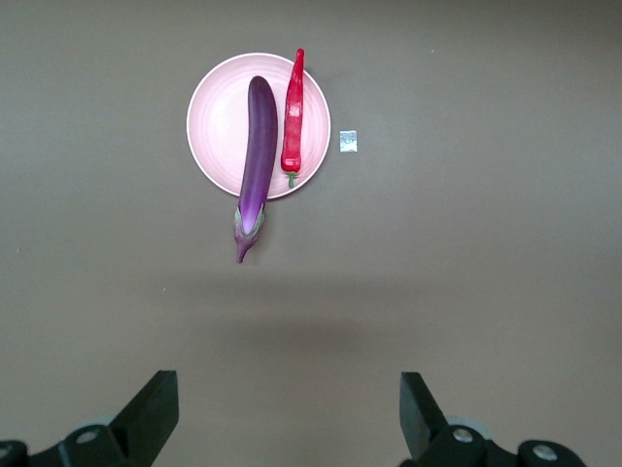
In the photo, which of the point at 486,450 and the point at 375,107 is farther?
the point at 375,107

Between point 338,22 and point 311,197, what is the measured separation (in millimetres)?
250

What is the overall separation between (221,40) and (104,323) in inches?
17.78

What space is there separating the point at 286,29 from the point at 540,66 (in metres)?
0.370

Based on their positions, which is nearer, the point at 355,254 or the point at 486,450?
the point at 486,450

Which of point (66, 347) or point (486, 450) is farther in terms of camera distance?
point (66, 347)

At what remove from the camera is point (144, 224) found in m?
0.553

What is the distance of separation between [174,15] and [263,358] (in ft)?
1.692

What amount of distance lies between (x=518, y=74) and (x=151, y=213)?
1.874 ft

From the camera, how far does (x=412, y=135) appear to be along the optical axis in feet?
1.790

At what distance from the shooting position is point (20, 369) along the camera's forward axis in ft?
1.875

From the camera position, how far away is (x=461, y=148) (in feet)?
1.796

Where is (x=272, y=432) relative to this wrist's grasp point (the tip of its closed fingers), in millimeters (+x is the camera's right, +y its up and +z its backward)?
(-54, -239, -417)

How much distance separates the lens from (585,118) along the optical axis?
1.786 feet

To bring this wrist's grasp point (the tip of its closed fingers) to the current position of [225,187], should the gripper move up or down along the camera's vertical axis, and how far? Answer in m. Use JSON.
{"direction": "up", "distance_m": 0.134}

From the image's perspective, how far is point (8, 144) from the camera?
1.780ft

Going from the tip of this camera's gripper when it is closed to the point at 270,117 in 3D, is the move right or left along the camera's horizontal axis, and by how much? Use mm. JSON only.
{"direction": "left", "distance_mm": 46}

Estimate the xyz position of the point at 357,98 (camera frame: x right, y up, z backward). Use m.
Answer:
(0.062, 0.200, -0.541)

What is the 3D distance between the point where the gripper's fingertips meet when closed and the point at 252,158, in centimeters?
36.9

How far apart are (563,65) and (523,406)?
0.512 meters

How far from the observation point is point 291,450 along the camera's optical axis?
22.98 inches

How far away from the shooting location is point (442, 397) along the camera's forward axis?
0.576m

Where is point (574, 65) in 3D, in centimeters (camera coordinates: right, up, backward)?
(37.6, 24.8, -53.8)

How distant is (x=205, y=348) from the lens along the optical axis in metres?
0.570

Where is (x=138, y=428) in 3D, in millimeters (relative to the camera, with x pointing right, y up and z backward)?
(-55, -60, -117)
